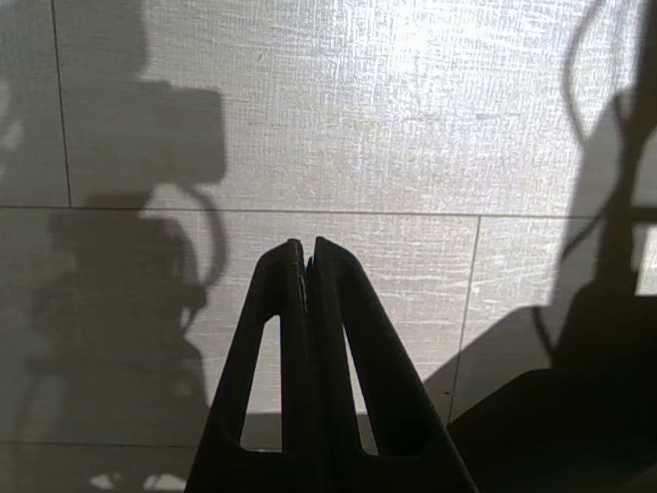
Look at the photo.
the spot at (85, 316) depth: 46.0cm
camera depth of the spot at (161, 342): 47.2cm
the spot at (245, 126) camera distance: 43.0cm
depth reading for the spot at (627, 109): 45.0cm
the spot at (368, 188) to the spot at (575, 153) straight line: 13.8cm
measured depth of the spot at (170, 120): 42.3cm
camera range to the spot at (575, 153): 45.7cm
